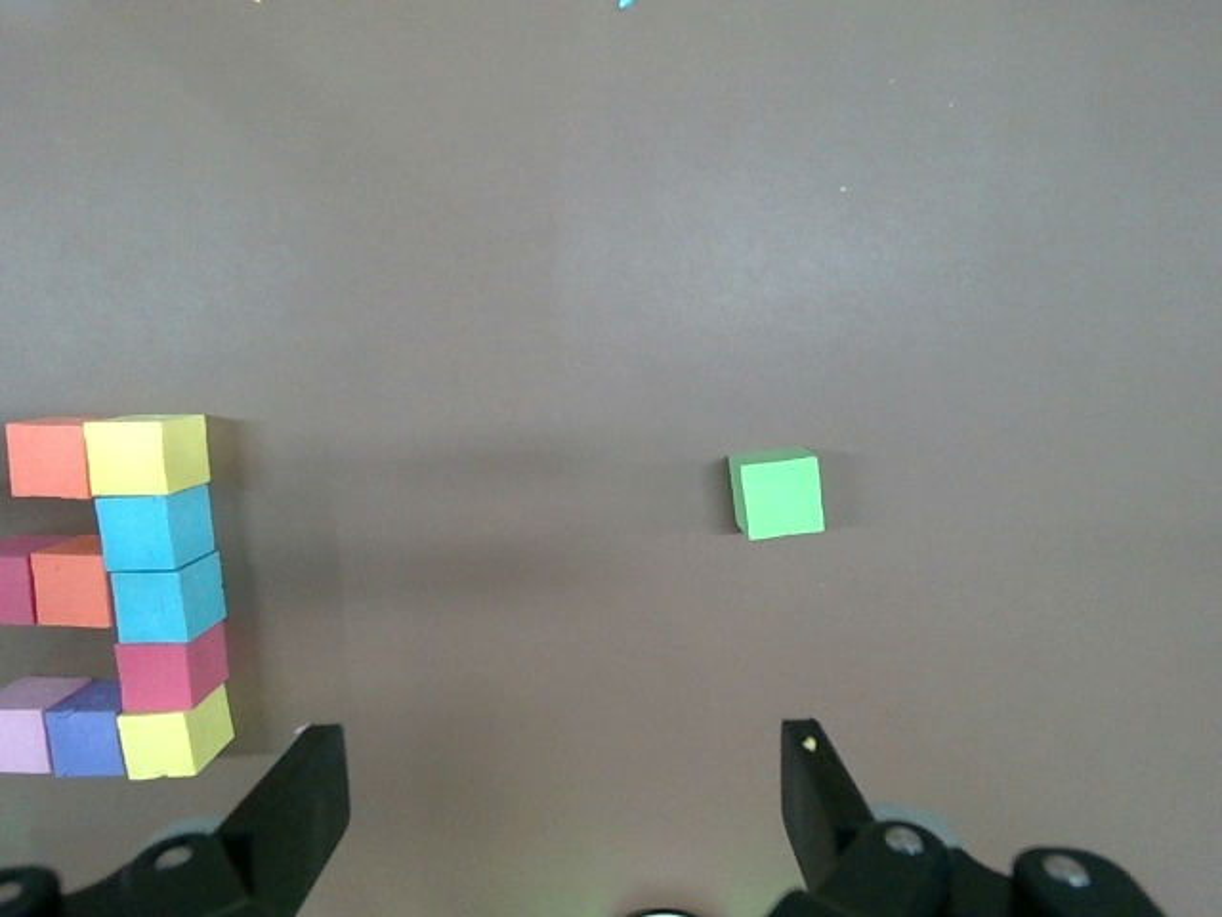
direction to move the blue block located at (149, 533) to reach the green cube located at (778, 491), left or right: right
For horizontal centring in the image, the yellow block located at (142, 453) has to move to the right.
